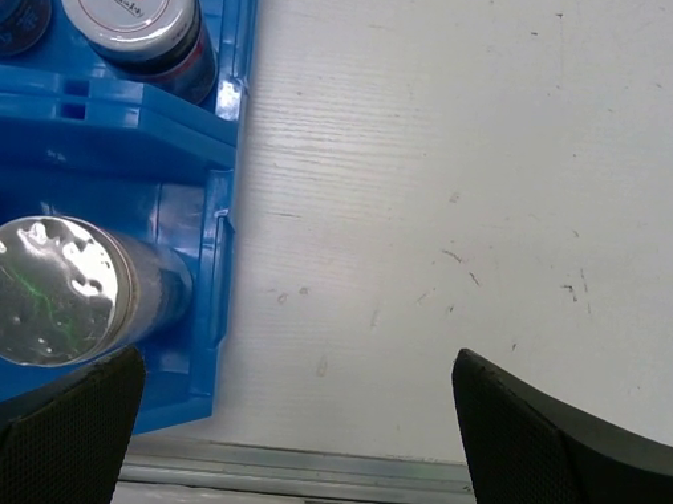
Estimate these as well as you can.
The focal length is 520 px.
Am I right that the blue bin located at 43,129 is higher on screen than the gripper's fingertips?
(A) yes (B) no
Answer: A
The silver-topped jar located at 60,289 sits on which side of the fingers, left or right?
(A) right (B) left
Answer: B
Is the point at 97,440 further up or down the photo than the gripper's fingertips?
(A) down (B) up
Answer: A
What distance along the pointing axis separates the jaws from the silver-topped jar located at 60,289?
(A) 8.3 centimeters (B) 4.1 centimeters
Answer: B
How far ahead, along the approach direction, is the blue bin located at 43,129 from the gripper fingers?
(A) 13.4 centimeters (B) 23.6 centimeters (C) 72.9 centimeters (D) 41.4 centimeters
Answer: A
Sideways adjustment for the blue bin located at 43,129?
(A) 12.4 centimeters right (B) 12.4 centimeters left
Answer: B
